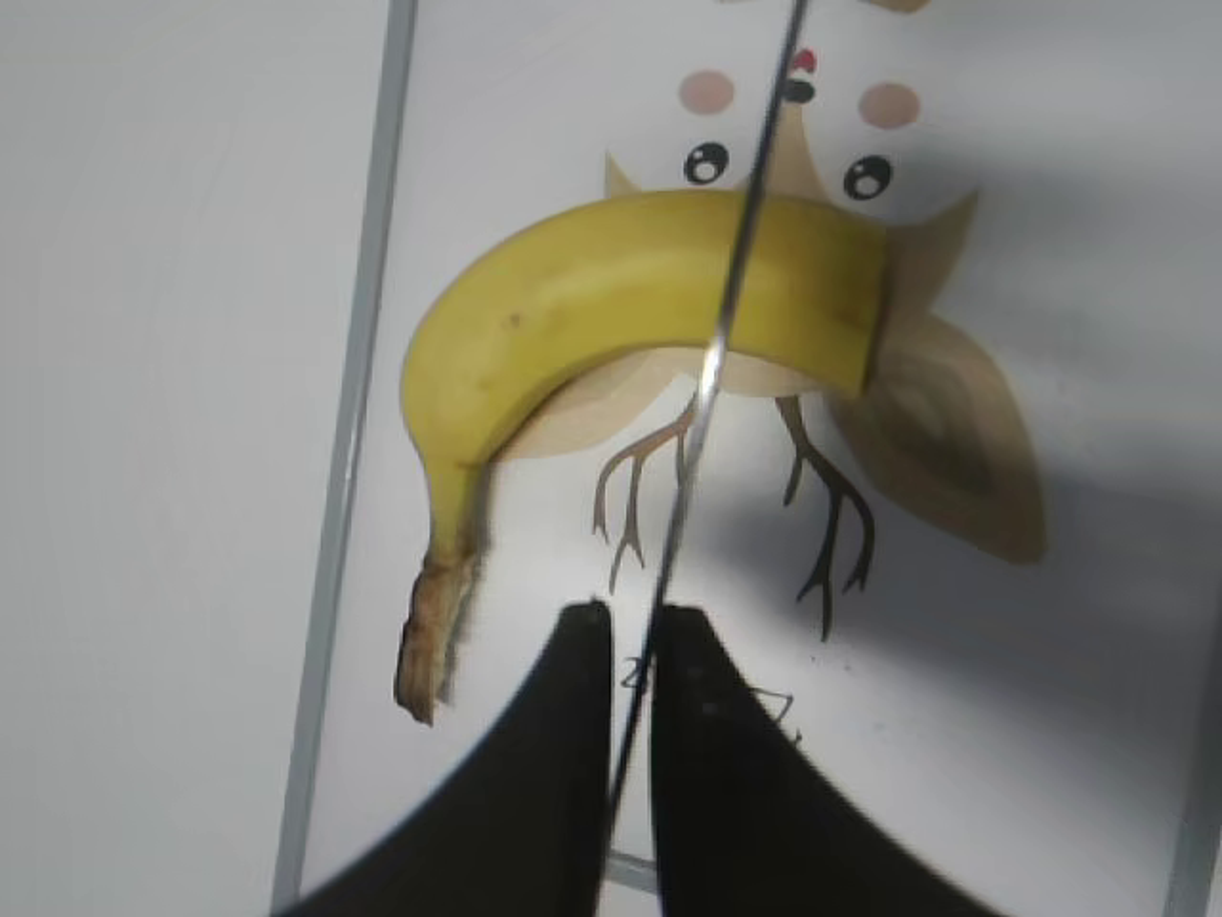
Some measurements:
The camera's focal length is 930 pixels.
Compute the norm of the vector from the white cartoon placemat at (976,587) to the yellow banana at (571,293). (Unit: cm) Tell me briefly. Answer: Around 11.4 cm.
